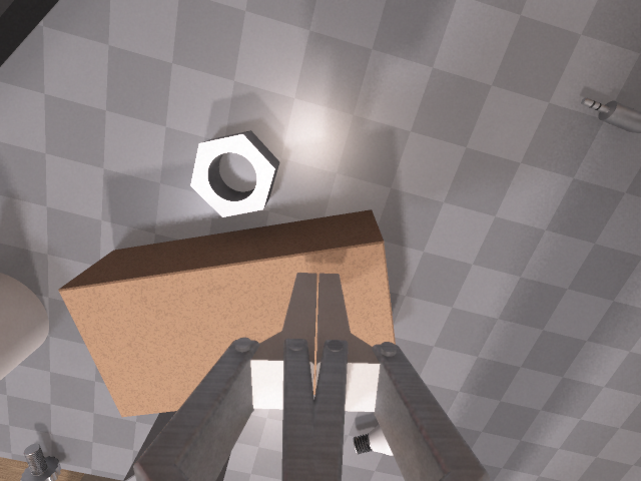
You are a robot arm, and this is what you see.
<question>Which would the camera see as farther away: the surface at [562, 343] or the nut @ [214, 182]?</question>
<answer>The surface at [562, 343]</answer>
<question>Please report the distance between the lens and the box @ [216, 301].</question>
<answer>17.3 centimeters</answer>
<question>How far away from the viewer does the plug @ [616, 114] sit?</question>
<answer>17.6 centimeters</answer>
